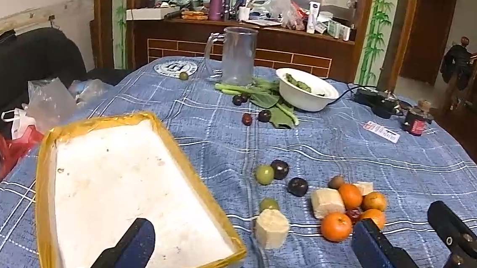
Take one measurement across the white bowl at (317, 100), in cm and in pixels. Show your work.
Physical span ~ 11.5 cm
Opposite edges: (280, 80), (329, 102)
Span in pixels = sqrt((329 - 280)**2 + (102 - 80)**2) = 54 px
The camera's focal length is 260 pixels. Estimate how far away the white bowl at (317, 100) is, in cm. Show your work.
Distance = focal length * physical span / span in pixels = 260 * 11.5 / 54 = 55.4 cm
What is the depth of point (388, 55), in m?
1.260
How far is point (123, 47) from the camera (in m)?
1.395
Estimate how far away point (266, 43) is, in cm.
116.3
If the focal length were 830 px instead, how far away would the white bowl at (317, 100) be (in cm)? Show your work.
Distance = focal length * physical span / span in pixels = 830 * 11.5 / 54 = 176.8 cm
